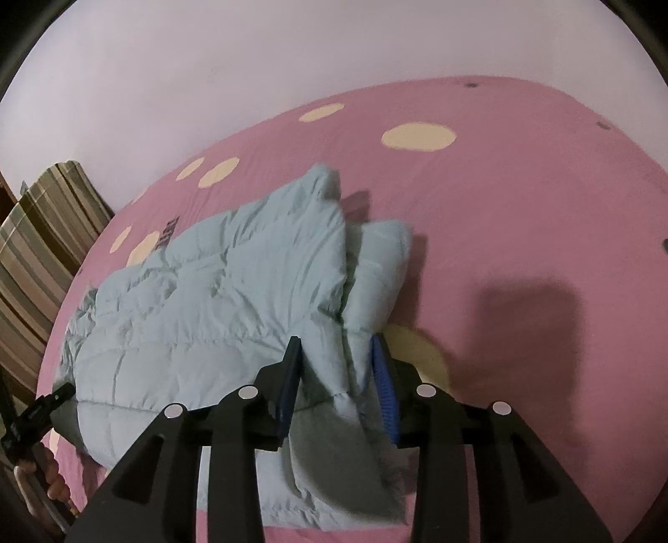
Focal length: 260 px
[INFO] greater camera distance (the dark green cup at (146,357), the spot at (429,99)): Not visible.
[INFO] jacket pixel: (217,300)
